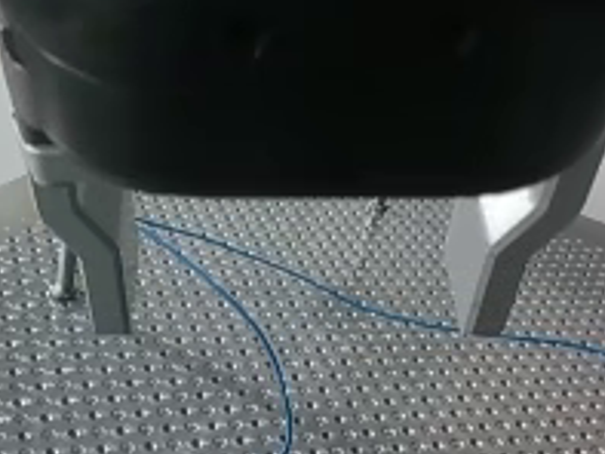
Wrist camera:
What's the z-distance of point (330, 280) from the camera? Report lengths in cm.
About 73.9 cm
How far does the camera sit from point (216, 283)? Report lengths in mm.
About 680 mm
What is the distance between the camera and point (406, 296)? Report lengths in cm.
About 74.7 cm
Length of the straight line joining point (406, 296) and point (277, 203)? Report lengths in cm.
About 15.6 cm
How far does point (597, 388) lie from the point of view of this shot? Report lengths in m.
About 0.694 m
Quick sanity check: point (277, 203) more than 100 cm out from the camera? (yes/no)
No
